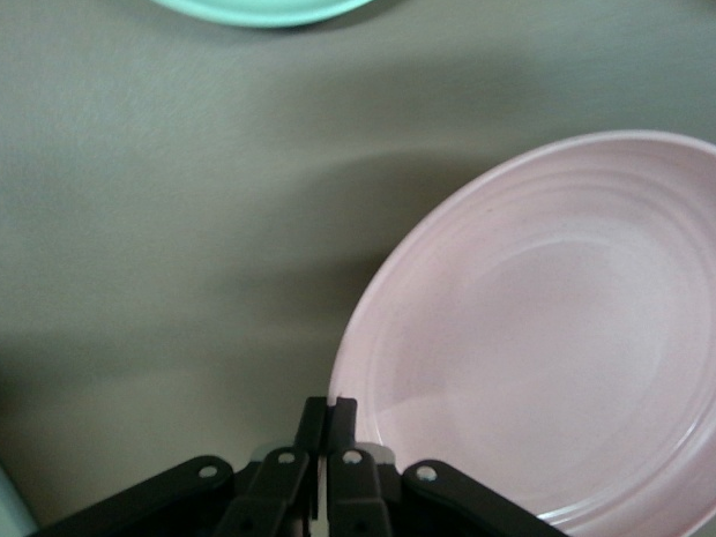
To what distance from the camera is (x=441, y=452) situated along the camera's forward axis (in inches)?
7.42

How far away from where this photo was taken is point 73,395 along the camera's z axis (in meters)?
0.254

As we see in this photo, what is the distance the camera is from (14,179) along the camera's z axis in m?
0.211

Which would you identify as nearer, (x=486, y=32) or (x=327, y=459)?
(x=327, y=459)

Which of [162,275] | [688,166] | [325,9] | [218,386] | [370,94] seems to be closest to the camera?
[688,166]

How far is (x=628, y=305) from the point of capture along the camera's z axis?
18.5 centimetres

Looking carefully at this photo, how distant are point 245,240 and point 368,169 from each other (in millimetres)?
72

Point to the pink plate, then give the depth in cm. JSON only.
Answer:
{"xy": [562, 335], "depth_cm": 18.5}

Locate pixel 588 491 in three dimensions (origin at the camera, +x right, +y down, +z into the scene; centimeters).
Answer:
(10.6, 10.2, 20.3)

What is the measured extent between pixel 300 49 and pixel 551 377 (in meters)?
0.181

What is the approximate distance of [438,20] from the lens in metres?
0.200

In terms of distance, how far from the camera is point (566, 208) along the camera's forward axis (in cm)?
16.6

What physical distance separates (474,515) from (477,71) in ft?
0.615

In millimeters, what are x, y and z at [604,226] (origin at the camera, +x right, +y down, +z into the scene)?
(95, -16, 172)

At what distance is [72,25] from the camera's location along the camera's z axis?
7.50 inches

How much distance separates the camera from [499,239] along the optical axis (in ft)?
0.550

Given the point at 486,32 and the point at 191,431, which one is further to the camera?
the point at 191,431

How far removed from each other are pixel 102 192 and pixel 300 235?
0.098 meters
